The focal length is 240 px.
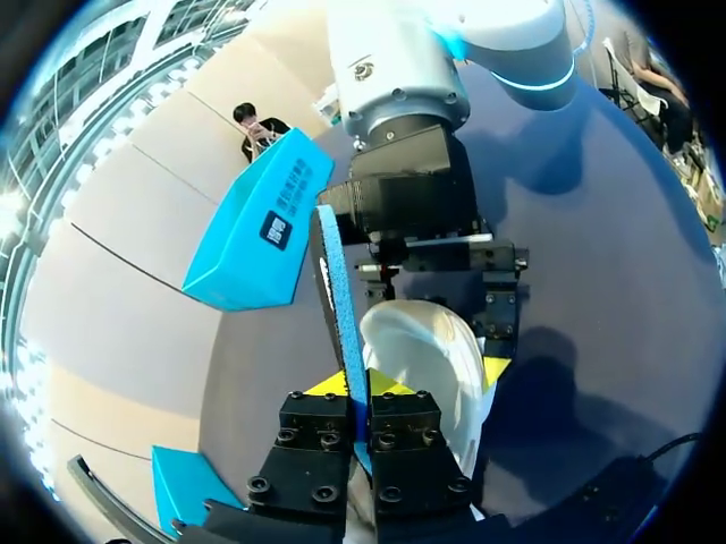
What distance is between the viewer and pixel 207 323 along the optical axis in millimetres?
1403

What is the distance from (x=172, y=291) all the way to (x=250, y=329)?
1.29 meters

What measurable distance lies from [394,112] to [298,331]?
311mm

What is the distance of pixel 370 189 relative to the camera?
9.3 centimetres

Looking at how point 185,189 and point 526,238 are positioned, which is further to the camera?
point 185,189

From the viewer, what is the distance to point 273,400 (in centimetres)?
31.4

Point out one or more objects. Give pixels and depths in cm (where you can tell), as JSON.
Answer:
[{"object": "shoe", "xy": [422, 345]}, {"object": "insole", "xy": [339, 295], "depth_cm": 8.8}]

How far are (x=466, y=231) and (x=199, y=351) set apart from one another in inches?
67.64

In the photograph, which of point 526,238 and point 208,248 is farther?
point 208,248

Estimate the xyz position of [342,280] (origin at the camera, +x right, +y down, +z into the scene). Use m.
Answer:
(-0.007, 0.001, 0.088)

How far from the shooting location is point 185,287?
1.450 feet

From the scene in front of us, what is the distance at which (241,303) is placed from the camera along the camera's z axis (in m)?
0.44

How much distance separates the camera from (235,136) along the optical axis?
1708 mm

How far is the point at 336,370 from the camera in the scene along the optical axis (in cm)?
27.5

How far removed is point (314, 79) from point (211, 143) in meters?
1.12

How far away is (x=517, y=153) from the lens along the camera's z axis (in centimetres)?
24.2

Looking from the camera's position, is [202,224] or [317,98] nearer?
[202,224]

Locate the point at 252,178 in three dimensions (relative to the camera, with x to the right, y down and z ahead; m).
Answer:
(-0.316, -0.289, 0.606)
